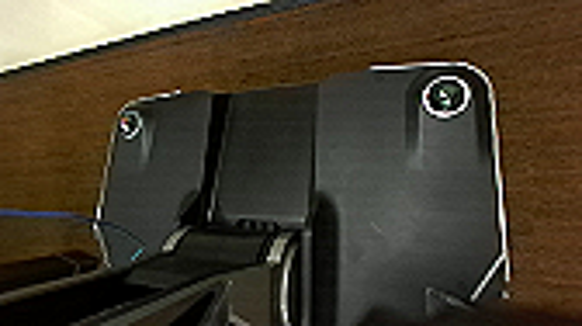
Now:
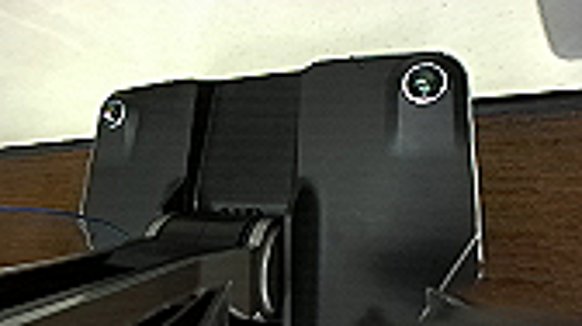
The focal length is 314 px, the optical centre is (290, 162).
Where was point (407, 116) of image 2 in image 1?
[427, 129]
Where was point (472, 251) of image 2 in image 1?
[497, 272]
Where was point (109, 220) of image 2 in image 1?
[125, 227]
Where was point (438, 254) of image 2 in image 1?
[461, 273]
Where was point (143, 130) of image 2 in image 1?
[161, 141]
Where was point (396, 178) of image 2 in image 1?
[417, 193]
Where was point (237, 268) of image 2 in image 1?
[257, 285]
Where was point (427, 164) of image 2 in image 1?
[449, 179]
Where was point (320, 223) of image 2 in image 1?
[339, 238]
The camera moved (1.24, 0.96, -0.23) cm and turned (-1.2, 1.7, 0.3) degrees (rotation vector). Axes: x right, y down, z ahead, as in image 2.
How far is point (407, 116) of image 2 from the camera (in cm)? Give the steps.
Match in image 1: (427, 129)
Lens distortion: small
Corrected for the turn = (427, 129) rotated by (1.2, -1.7, -0.3) degrees = (416, 122)
Shift in x = 416 - 407 = 9 px, too small to triangulate
Estimated depth: about 41.7 cm
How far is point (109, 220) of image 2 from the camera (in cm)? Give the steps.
Match in image 1: (125, 227)
Lens distortion: small
Corrected for the turn = (125, 227) rotated by (1.2, -1.7, -0.3) degrees = (114, 222)
Shift in x = 114 - 109 = 5 px, too small to triangulate
Estimated depth: about 56.5 cm
